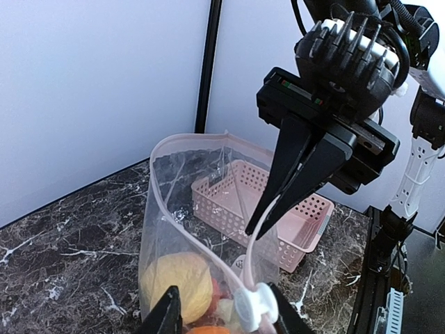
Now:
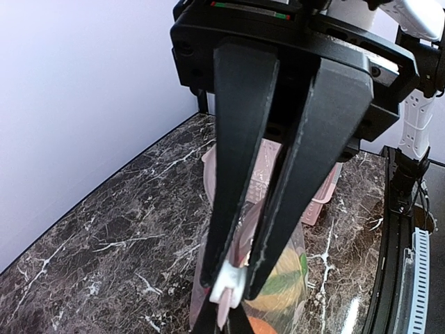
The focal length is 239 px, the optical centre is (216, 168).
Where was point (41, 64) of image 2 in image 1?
[55, 49]
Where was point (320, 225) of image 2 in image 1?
[298, 274]
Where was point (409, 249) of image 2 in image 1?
[383, 308]
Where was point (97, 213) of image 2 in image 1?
[73, 216]
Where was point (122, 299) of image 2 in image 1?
[82, 311]
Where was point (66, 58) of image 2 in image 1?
[81, 51]
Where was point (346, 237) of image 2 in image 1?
[322, 289]
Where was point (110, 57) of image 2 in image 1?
[123, 63]
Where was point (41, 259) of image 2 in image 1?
[4, 248]
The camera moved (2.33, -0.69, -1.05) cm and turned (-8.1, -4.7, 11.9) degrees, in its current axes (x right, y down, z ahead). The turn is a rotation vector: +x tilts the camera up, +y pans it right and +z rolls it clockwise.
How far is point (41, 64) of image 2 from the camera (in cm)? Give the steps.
Match in image 1: (55, 49)
Lens distortion: too large to triangulate
Depth ≈ 41.5 cm
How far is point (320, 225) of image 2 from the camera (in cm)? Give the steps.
Match in image 1: (298, 274)
Lens distortion: too large to triangulate
Depth ≈ 46.2 cm
